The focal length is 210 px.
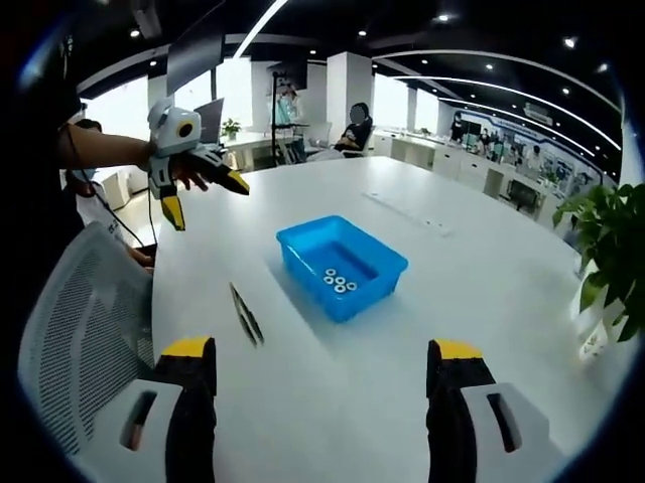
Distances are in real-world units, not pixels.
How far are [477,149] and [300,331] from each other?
5.334 m

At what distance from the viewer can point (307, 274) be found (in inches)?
10.88

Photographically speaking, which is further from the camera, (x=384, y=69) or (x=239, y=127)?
(x=384, y=69)

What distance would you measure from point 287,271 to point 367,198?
362 millimetres

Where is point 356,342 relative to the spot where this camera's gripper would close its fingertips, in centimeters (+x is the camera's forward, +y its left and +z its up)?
(10.2, -3.3, -5.0)

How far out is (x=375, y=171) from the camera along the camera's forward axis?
2.872 feet

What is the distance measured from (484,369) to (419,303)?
0.641ft

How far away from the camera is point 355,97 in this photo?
137.86 inches

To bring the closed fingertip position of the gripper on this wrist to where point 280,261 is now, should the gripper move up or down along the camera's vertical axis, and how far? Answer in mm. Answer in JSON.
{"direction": "up", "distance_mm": 36}

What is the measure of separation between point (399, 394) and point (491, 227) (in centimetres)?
55.6

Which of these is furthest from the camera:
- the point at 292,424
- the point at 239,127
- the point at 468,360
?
the point at 239,127

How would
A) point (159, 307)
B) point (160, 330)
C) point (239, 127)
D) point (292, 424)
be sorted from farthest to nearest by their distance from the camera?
point (239, 127) > point (159, 307) > point (160, 330) > point (292, 424)

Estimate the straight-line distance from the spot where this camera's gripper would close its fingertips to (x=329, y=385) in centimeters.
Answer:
9.8

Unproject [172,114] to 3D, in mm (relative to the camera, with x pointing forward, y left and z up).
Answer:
(195, 208, 181)

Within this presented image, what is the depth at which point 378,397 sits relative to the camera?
16.9 centimetres

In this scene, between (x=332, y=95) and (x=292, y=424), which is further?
(x=332, y=95)

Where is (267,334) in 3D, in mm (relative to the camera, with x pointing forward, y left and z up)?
(233, 67, -106)

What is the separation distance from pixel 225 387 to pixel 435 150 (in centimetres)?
294.2

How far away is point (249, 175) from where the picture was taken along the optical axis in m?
0.803

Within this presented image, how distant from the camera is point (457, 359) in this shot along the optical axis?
0.333 feet

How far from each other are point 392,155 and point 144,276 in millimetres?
3393

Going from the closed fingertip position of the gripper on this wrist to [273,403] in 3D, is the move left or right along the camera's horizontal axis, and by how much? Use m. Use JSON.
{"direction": "left", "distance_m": 0.053}

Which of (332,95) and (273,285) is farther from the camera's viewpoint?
(332,95)

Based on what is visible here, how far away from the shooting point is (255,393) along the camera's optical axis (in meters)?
0.169

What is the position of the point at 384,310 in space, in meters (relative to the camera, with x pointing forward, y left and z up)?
(0.267, -0.080, -0.086)

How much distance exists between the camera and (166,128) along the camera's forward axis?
0.642 ft

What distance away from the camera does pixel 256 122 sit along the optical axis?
10.964 feet
